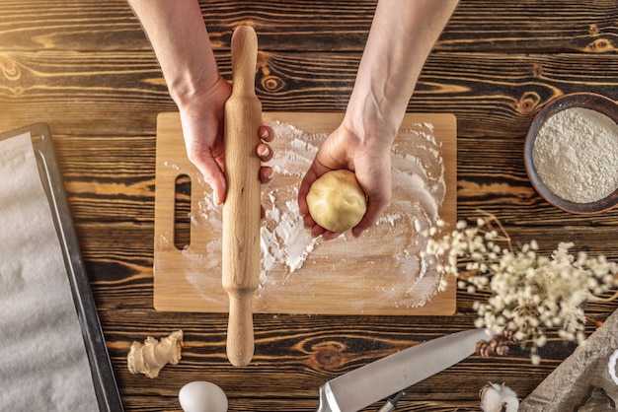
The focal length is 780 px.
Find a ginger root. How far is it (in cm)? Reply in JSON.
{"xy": [154, 354], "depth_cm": 99.9}
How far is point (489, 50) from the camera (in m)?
1.028
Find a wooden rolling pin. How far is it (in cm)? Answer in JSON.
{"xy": [243, 197], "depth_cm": 83.2}
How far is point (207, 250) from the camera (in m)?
1.005
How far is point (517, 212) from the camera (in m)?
1.016
